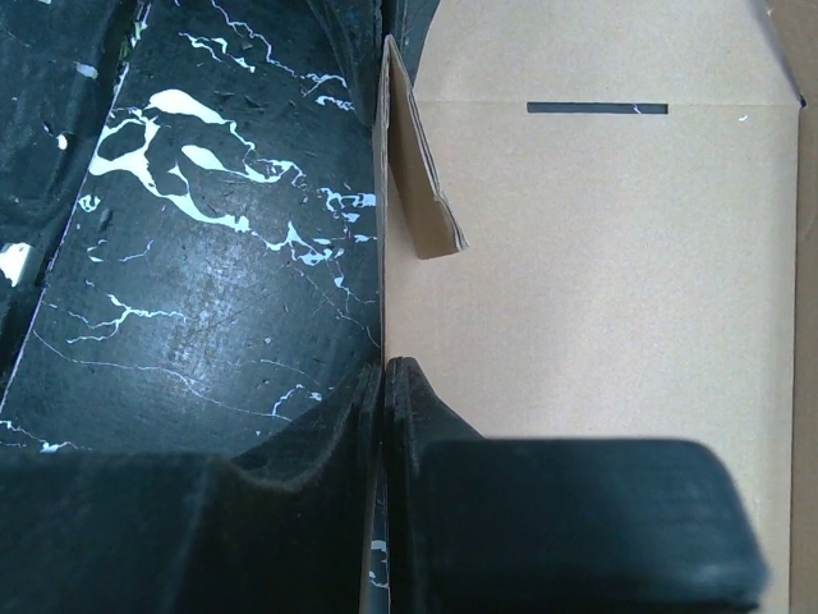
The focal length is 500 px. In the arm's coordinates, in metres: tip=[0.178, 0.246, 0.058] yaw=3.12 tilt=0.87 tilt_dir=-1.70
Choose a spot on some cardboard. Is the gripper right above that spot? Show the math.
Cardboard: at (617, 299)
Where the gripper would land: (382, 368)
Error right in the image ≈ 0.099 m
Error up in the image ≈ 0.020 m
Image right, in the arm's axes = (cos(yaw), sin(yaw)) = (cos(3.12), sin(3.12)) = (-1.000, 0.022)
Image up, in the arm's axes = (-sin(yaw), cos(yaw)) = (-0.022, -1.000)
Move = error right × image right + error up × image up = 0.099 × (-1.000, 0.022) + 0.020 × (-0.022, -1.000) = (-0.099, -0.018) m
Goal = tip + move = (0.178, 0.246) + (-0.099, -0.018) = (0.079, 0.228) m
Distance to move = √((-0.099)² + (-0.018)²) = 0.101 m
Lined up (within 0.02 m)? 0.101 ≥ 0.02, so no
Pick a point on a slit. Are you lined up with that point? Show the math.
Slit: at (534, 108)
Where the gripper would land: (382, 368)
Error right in the image ≈ 0.063 m
Error up in the image ≈ 0.094 m
Image right, in the arm's axes = (cos(yaw), sin(yaw)) = (cos(3.12), sin(3.12)) = (-1.000, 0.022)
Image up, in the arm's axes = (-sin(yaw), cos(yaw)) = (-0.022, -1.000)
Move = error right × image right + error up × image up = 0.063 × (-1.000, 0.022) + 0.094 × (-0.022, -1.000) = (-0.065, -0.093) m
Goal = tip + move = (0.178, 0.246) + (-0.065, -0.093) = (0.113, 0.153) m
Distance to move = √((-0.065)² + (-0.093)²) = 0.113 m
Lined up (within 0.02 m)? 0.113 ≥ 0.02, so no
